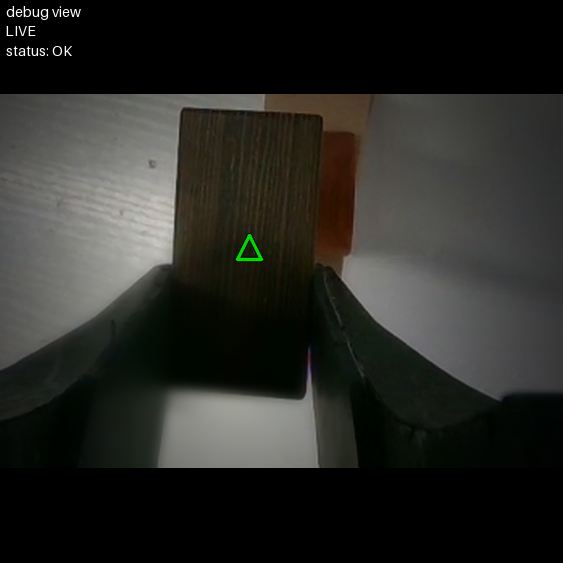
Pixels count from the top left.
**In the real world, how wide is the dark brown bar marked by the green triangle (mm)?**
30 millimeters

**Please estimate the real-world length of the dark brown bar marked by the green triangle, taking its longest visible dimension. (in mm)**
59 millimeters

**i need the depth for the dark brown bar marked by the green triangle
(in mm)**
132 millimeters

